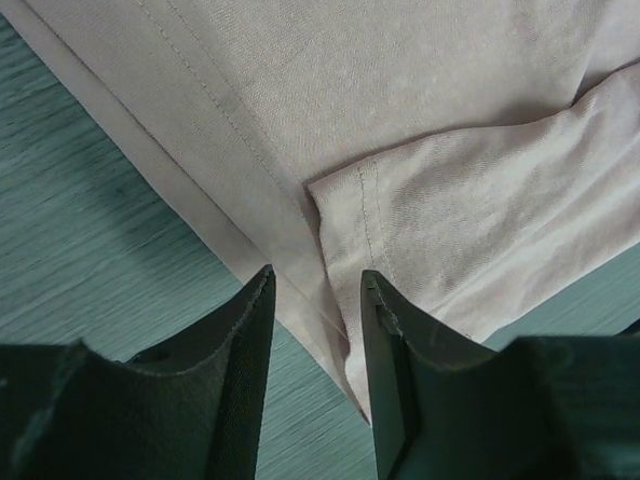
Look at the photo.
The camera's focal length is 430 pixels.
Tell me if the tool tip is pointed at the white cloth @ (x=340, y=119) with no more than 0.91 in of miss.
No.

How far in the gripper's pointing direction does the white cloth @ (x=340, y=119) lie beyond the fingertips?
0.036 m.

